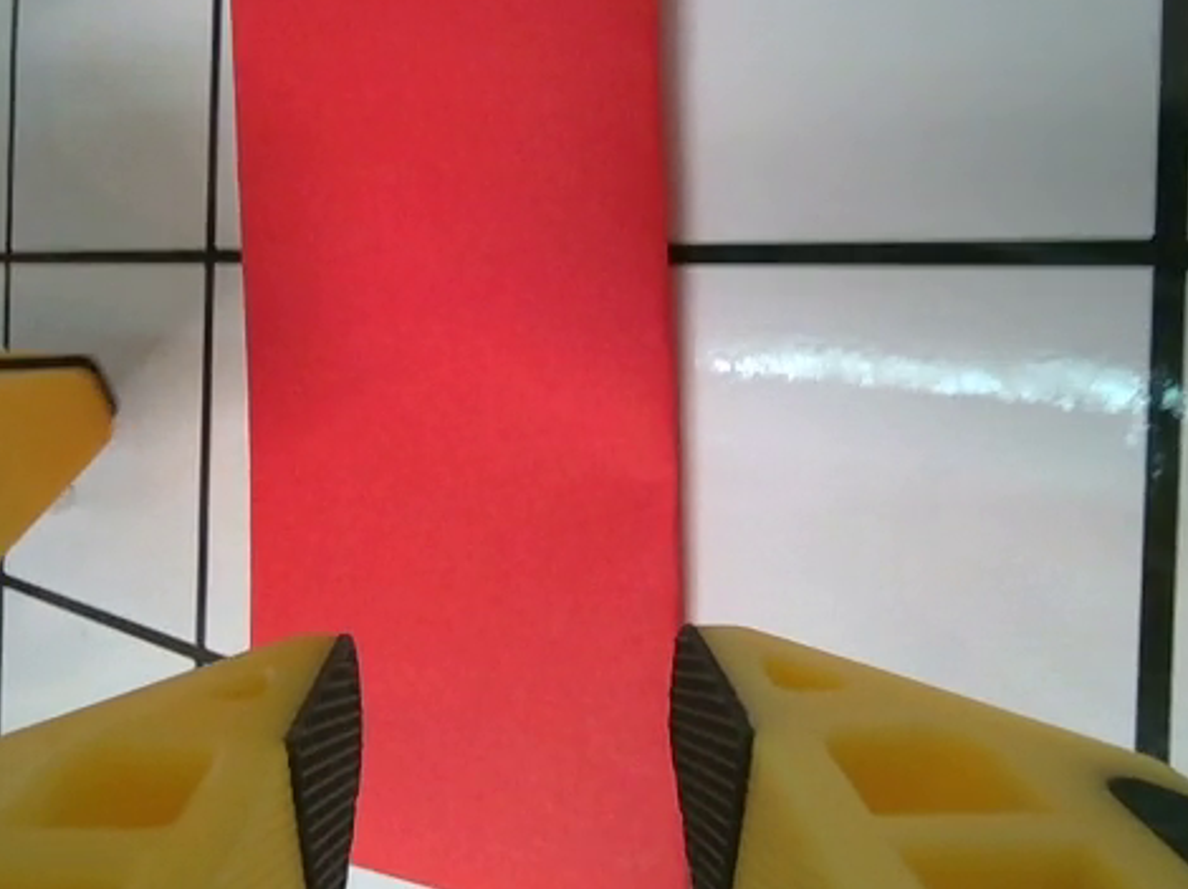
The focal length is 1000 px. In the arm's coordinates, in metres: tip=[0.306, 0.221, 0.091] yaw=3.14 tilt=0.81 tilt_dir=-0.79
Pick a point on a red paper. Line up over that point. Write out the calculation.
Red paper: at (448, 31)
Where the gripper would land: (822, 555)
Offset right in the image ≈ -0.071 m
Offset up in the image ≈ 0.101 m
Image right, in the arm's axes = (cos(yaw), sin(yaw)) = (cos(3.14), sin(3.14)) = (-1.000, 0.002)
Image up, in the arm's axes = (-sin(yaw), cos(yaw)) = (-0.002, -1.000)
Move = offset right × image right + offset up × image up = -0.071 × (-1.000, 0.002) + 0.101 × (-0.002, -1.000) = (0.071, -0.101) m
New position = tip + move = (0.306, 0.221) + (0.071, -0.101) = (0.377, 0.120) m
Distance to move = √(0.071² + (-0.101)²) = 0.123 m
Lined up before the move (within 0.02 m)? 0.123 ≥ 0.02, so no
